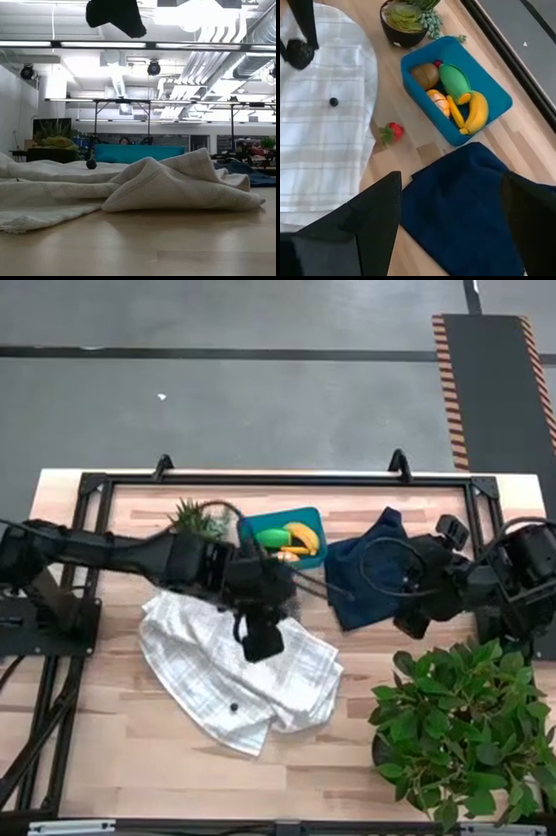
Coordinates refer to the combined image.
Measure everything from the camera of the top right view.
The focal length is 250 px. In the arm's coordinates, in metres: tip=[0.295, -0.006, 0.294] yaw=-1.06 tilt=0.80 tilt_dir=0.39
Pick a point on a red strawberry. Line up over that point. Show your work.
Red strawberry: at (393, 132)
Going straight down, the gripper lands at: (411, 233)
Gap right in the image ≈ -0.038 m
Gap up in the image ≈ 0.154 m
Image right, in the arm's axes = (cos(yaw), sin(yaw)) = (cos(-1.06), sin(-1.06)) = (0.489, -0.872)
Image up, in the arm's axes = (-sin(yaw), cos(yaw)) = (0.872, 0.489)
Move = gap right * image right + gap up * image up = -0.038 * (0.489, -0.872) + 0.154 * (0.872, 0.489) = (0.116, 0.108) m
Goal = tip + move = (0.295, -0.006) + (0.116, 0.108) = (0.411, 0.102) m
Length of the move = sqrt(0.116^2 + 0.108^2) = 0.158 m
Already lined up (within 0.02 m)? 0.158 >= 0.02, so no
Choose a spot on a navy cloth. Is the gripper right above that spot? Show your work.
Navy cloth: at (475, 203)
Going straight down, the gripper lands at: (411, 233)
Gap right in the image ≈ 0.102 m
Gap up in the image ≈ 0.046 m
Image right, in the arm's axes = (cos(yaw), sin(yaw)) = (cos(-1.06), sin(-1.06)) = (0.489, -0.872)
Image up, in the arm's axes = (-sin(yaw), cos(yaw)) = (0.872, 0.489)
Move = gap right * image right + gap up * image up = 0.102 * (0.489, -0.872) + 0.046 * (0.872, 0.489) = (0.090, -0.066) m
Goal = tip + move = (0.295, -0.006) + (0.090, -0.066) = (0.385, -0.072) m
Length of the move = sqrt(0.090^2 + (-0.066)^2) = 0.112 m
Lined up (within 0.02 m)? 0.112 >= 0.02, so no
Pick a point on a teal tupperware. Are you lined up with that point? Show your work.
Teal tupperware: at (492, 97)
Going straight down, the gripper lands at: (411, 233)
Gap right in the image ≈ 0.140 m
Gap up in the image ≈ 0.241 m
Image right, in the arm's axes = (cos(yaw), sin(yaw)) = (cos(-1.06), sin(-1.06)) = (0.489, -0.872)
Image up, in the arm's axes = (-sin(yaw), cos(yaw)) = (0.872, 0.489)
Move = gap right * image right + gap up * image up = 0.140 * (0.489, -0.872) + 0.241 * (0.872, 0.489) = (0.279, -0.004) m
Goal = tip + move = (0.295, -0.006) + (0.279, -0.004) = (0.574, -0.010) m
Length of the move = sqrt(0.279^2 + (-0.004)^2) = 0.279 m
Lined up (within 0.02 m)? 0.279 >= 0.02, so no
